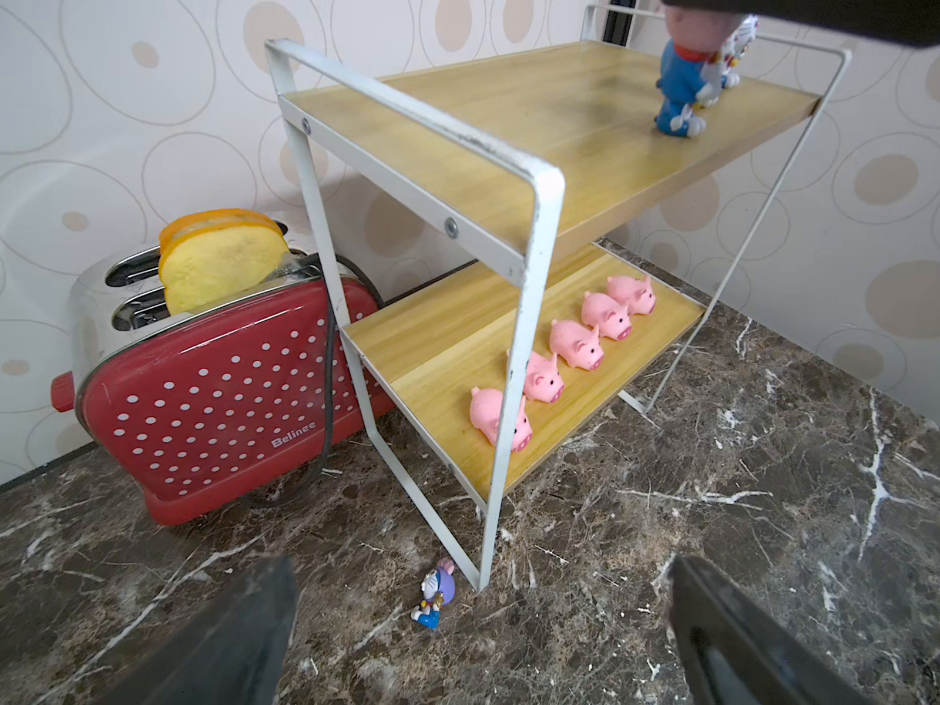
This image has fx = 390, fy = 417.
Operator: Two claims: the blue figurine at (682,84) is to the left of the red polka-dot toaster, or the blue figurine at (682,84) is to the right of the red polka-dot toaster, from the camera's view. Which direction appears in the true claim: right or left?
Robot: Right
Operator: Of the blue figurine at (682,84) or the red polka-dot toaster, which one would someone be wrong to call the one on the left in this photo?
Robot: The blue figurine
Operator: Sliding a ruler held flat across the picture from its bottom edge upward, which of the red polka-dot toaster or the purple-hatted figurine at (439,588) does the ruler reach first?
Robot: The purple-hatted figurine
Operator: If pixels are streamed from the bottom row upward, does the red polka-dot toaster arrive after the purple-hatted figurine at (439,588)?
Robot: Yes
